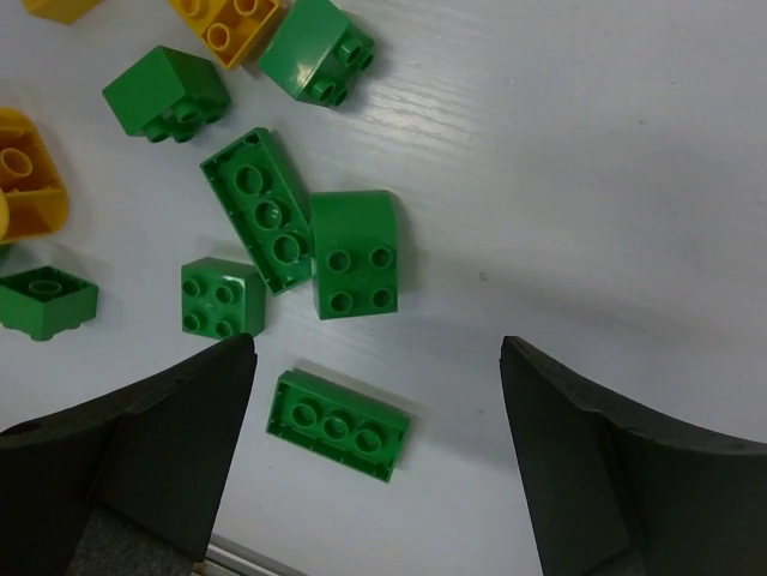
In the frame, is the dark green brick at (318, 53) to the right or to the left of the small green brick at (46, 300)?
Answer:
right
The direction from the small green brick at (46, 300) to the dark green brick at (318, 53) in the image: down or up?
Answer:
up
